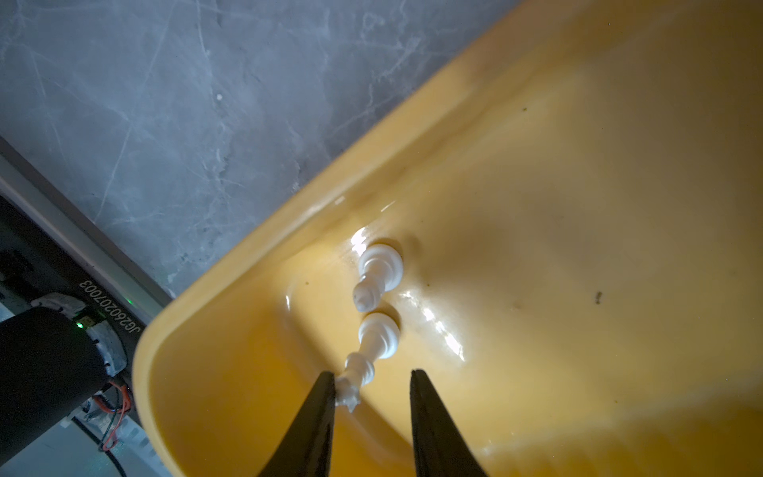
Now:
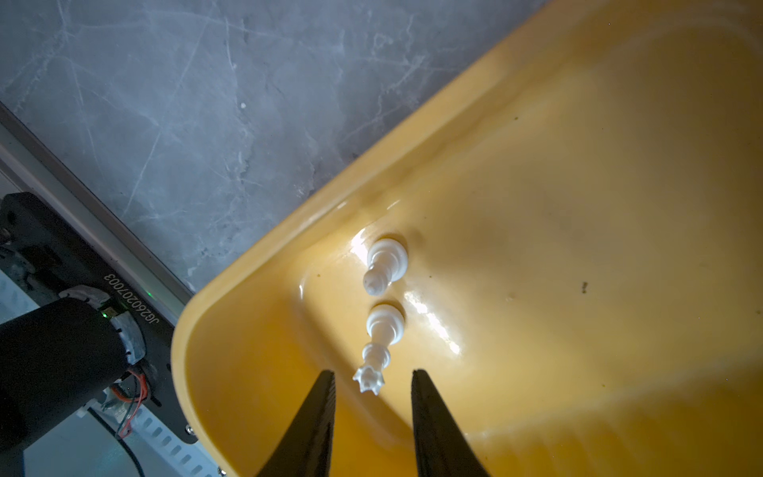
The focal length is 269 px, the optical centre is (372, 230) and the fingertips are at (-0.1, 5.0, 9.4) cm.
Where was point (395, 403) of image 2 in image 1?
[392, 416]
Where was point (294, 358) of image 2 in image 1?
[282, 371]
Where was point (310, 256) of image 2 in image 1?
[297, 263]
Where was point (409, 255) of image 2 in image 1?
[404, 262]
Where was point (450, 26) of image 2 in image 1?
[449, 3]
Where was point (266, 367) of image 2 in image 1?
[249, 384]
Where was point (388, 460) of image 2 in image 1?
[385, 475]
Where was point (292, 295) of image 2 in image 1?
[278, 306]
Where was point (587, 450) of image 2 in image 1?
[597, 469]
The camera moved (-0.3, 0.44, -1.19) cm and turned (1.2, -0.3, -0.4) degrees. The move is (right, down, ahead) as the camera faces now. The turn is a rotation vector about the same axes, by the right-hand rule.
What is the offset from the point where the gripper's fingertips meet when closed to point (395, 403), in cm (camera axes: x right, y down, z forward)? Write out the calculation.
Match in image 1: (392, 416)
Lens distortion: small
Without the rotation = (392, 416) rotated by (-1.2, 0.3, 0.4) degrees = (392, 425)
Parallax in y = 425 - 403 = 22 px
Pixels from centre = 425 - 230 = 195 px
Depth = (focal length * move down - pixels from centre * move ahead) / parallax = (269 * 0.44 - 195 * (-1.19)) / 22 = (118.36 - (-232.05)) / 22 = 350.41 / 22 = 15.9 cm
Right of the camera ~ 1.4 cm
Down from the camera ~ 9.6 cm
Offset = (right, down, depth) - fingertips = (1.4, 9.6, 15.9) - (-0.1, 5.0, 9.4) = (1.5, 4.6, 6.5) cm
Would the fingertips close on that exact spot? no
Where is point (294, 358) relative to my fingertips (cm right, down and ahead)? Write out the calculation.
Match in image 1: (282, 371)
Lens distortion: small
Without the rotation = (282, 371) rotated by (-1.2, 0.3, 0.4) degrees = (282, 377)
Parallax in y = 377 - 358 = 19 px
Pixels from centre = 377 - 230 = 147 px
Depth = (focal length * move down - pixels from centre * move ahead) / parallax = (269 * 0.44 - 147 * (-1.19)) / 19 = (118.36 - (-174.93)) / 19 = 293.29 / 19 = 15.4 cm
Right of the camera ~ -4.5 cm
Down from the camera ~ 6.9 cm
Offset = (right, down, depth) - fingertips = (-4.5, 6.9, 15.4) - (-0.1, 5.0, 9.4) = (-4.4, 1.9, 6.0) cm
Would the fingertips close on that exact spot? no
